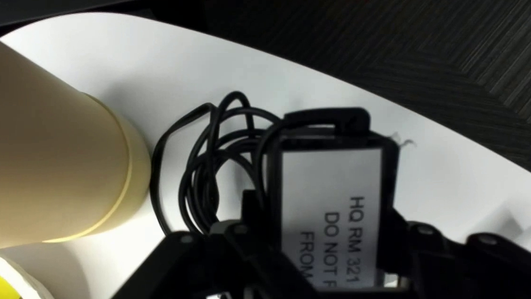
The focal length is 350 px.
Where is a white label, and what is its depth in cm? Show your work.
Position in the image: (332, 178)
Edges: (281, 218), (379, 220)
Span in pixels = sqrt((379 - 281)^2 + (220 - 218)^2) = 98 px
True span ≈ 3.8 cm
Depth = focal length * true span / span in pixels = 350 * 3.8 / 98 = 13.6 cm
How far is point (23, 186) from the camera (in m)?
0.13
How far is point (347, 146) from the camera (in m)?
0.13
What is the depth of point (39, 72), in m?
0.15
